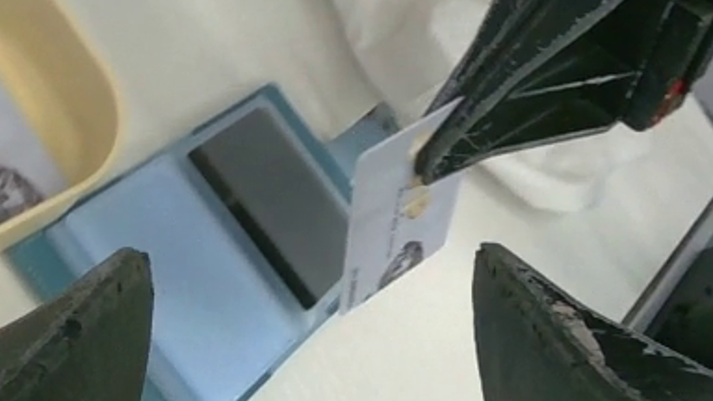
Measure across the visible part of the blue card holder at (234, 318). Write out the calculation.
Physical span ≈ 10.0 cm
Edge pixels: (167, 149), (311, 335)
Span in the image = √((311 - 167)² + (335 - 149)²) = 235 px
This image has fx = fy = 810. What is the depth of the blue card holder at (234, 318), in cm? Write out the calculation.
Depth = focal length · physical span / span in the image = 810 · 10.0 / 235 = 34.5 cm
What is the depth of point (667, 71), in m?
0.263
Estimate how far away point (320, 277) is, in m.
0.357
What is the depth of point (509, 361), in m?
0.117
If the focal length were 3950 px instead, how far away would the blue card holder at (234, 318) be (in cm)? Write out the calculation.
Depth = focal length · physical span / span in the image = 3950 · 10.0 / 235 = 168.1 cm
